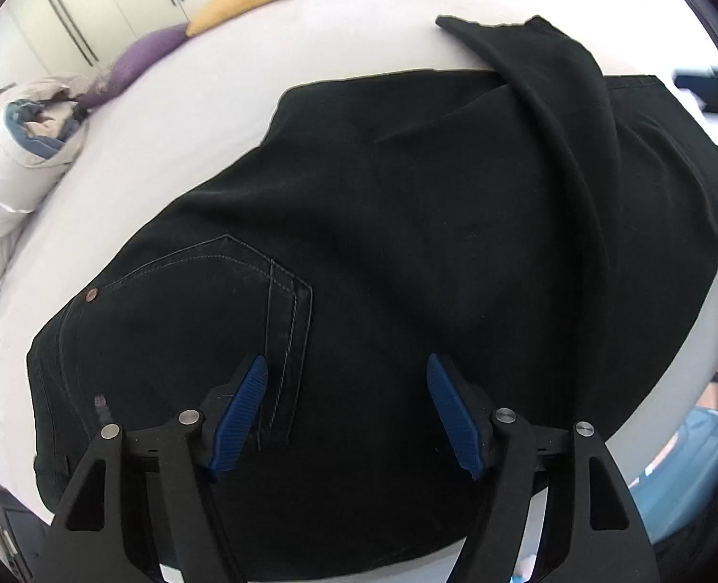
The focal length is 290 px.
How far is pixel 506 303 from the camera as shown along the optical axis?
115mm

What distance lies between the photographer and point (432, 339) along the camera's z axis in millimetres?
116

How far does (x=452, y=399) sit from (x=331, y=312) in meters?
0.06

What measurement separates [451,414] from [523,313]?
5.7 centimetres

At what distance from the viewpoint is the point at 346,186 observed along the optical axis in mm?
133

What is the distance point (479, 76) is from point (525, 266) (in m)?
0.16

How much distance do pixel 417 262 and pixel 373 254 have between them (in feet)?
0.06

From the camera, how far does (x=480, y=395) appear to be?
83mm

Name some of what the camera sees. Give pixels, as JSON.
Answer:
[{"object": "bed", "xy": [174, 118]}]

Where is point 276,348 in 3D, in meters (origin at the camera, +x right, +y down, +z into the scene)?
(-0.035, 0.024, 0.120)

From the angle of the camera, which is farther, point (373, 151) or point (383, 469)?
point (373, 151)

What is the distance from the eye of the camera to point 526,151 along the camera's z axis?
13.4 centimetres

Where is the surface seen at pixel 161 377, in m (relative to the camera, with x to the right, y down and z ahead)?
(-0.100, 0.044, 0.120)

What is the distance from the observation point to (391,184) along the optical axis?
0.447ft

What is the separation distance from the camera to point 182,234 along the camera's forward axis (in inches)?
5.47

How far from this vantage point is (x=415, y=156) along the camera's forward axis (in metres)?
0.14
